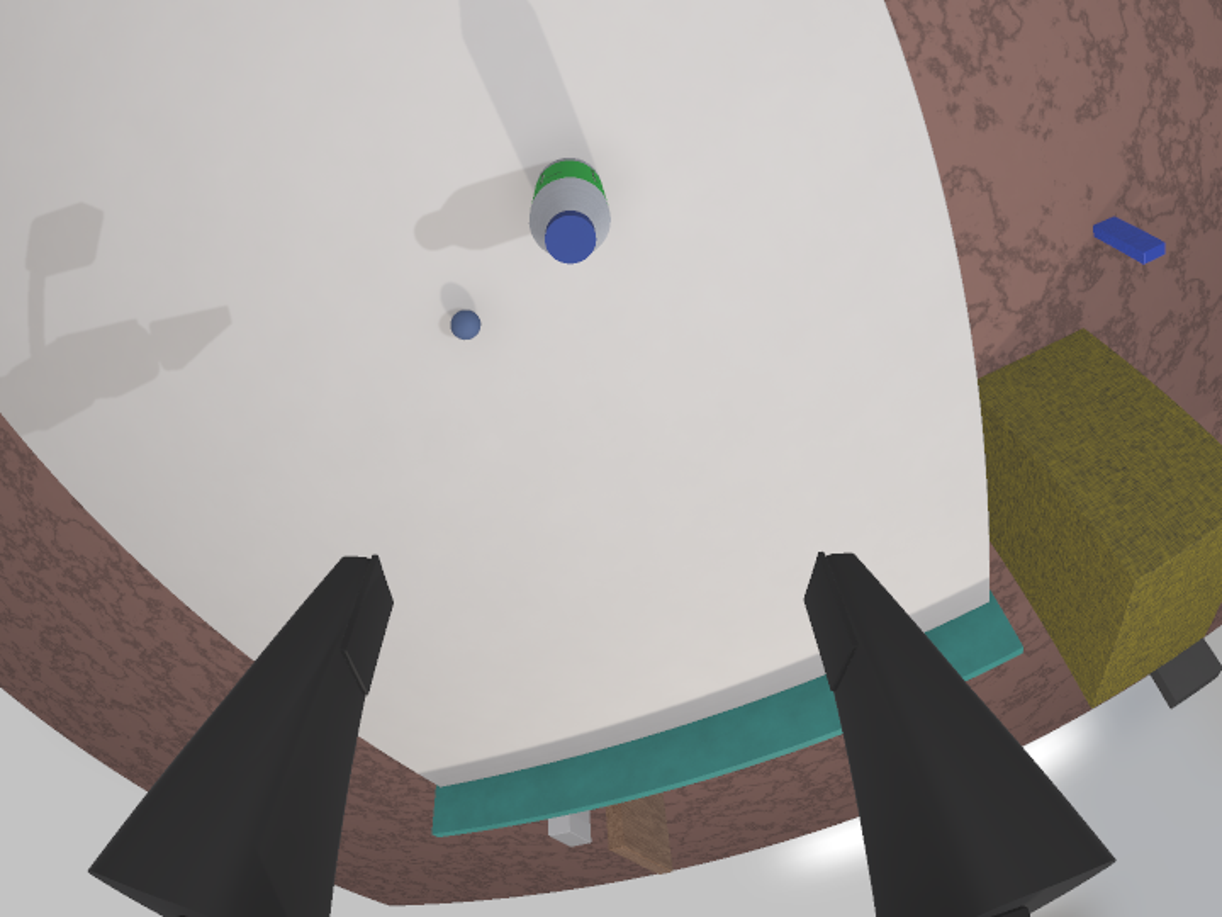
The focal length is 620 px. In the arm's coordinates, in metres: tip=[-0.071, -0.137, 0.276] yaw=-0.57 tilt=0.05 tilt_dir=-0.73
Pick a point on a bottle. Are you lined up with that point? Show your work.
Bottle: at (569, 211)
Spot straight below the gripper: (574, 216)
Error right in the picture: about -0.002 m
Error up in the picture: about 0.001 m
Picture right, in the arm's axes = (cos(yaw), sin(yaw)) = (cos(-0.57), sin(-0.57)) = (0.842, -0.540)
Picture up, in the arm's axes = (-sin(yaw), cos(yaw)) = (0.540, 0.842)
Move = error right * picture right + error up * picture up = -0.002 * (0.842, -0.540) + 0.001 * (0.540, 0.842) = (-0.001, 0.002) m
Goal = tip + move = (-0.071, -0.137) + (-0.001, 0.002) = (-0.072, -0.135) m
Length of the move = sqrt((-0.001)^2 + 0.002^2) = 0.002 m
Lined up (within 0.02 m)? 0.002 < 0.02, so yes
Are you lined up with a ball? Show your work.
Ball: at (465, 325)
Spot straight below the gripper: (574, 216)
Error right in the picture: about -0.090 m
Error up in the picture: about -0.121 m
Picture right, in the arm's axes = (cos(yaw), sin(yaw)) = (cos(-0.57), sin(-0.57)) = (0.842, -0.540)
Picture up, in the arm's axes = (-sin(yaw), cos(yaw)) = (0.540, 0.842)
Move = error right * picture right + error up * picture up = -0.090 * (0.842, -0.540) + (-0.121) * (0.540, 0.842) = (-0.141, -0.053) m
Goal = tip + move = (-0.071, -0.137) + (-0.141, -0.053) = (-0.212, -0.190) m
Length of the move = sqrt((-0.141)^2 + (-0.053)^2) = 0.151 m
Lined up (within 0.02 m)? 0.151 >= 0.02, so no
